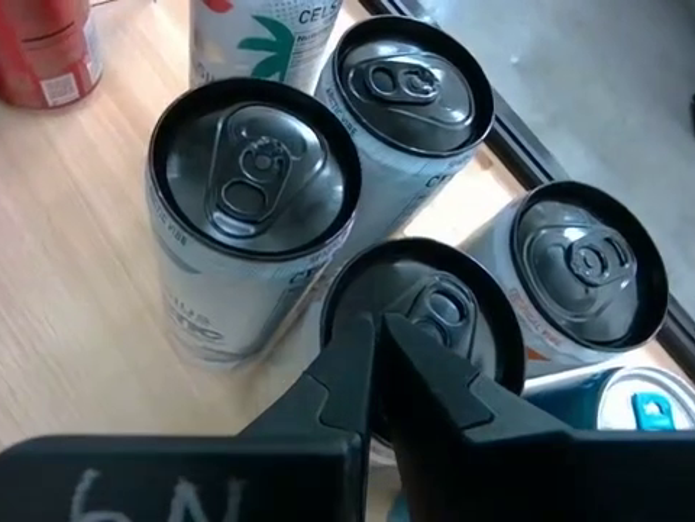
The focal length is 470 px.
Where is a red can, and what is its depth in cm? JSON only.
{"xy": [29, 38], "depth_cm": 22.0}
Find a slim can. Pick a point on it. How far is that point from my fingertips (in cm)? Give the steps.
Where the fingertips would meet: at (386, 337), depth: about 10.9 cm
Slim can: at (261, 38), depth: about 16.7 cm
Forward = object depth - fingertip depth = 16.7 - 10.9 = 5.8 cm
Right of the fingertips: about -3.9 cm
Down from the fingertips: about -9.6 cm
Total distance = sqrt(forward^2 + right^2 + down^2) = sqrt(5.8^2 + (-3.9)^2 + (-9.6)^2) = 11.9 cm
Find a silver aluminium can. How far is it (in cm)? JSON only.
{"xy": [403, 86], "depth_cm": 14.5}
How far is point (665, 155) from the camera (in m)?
1.86
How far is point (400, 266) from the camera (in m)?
0.13
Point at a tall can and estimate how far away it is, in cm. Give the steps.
Position in the image: (254, 174)
Edge pixels: (155, 235), (356, 201)
Apparent span = sqrt((356 - 155)^2 + (235 - 201)^2) = 204 px
Actual span: about 5.2 cm
Depth = focal length * actual span / apparent span = 470 * 5.2 / 204 = 12.0 cm
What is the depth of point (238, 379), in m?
0.25
